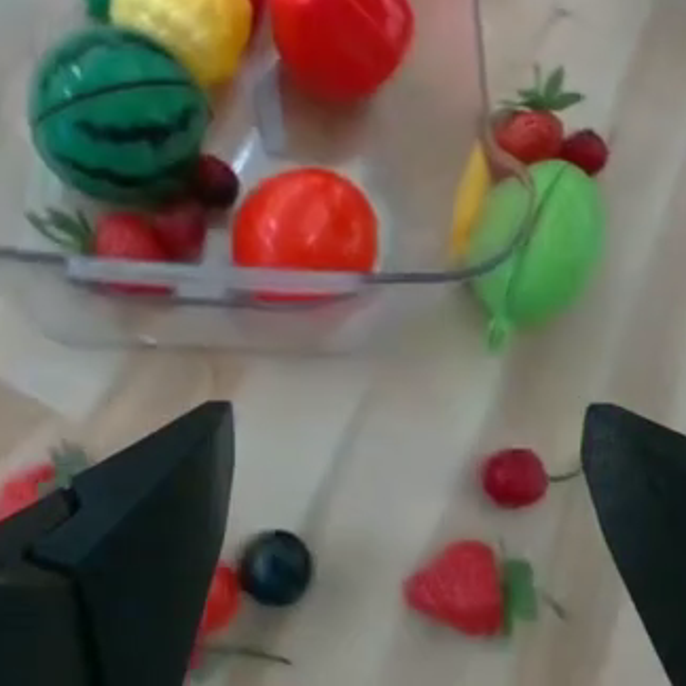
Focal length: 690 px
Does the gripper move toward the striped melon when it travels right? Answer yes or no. no
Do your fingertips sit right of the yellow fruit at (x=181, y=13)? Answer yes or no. yes
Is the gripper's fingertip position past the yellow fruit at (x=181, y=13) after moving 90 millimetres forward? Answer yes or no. no
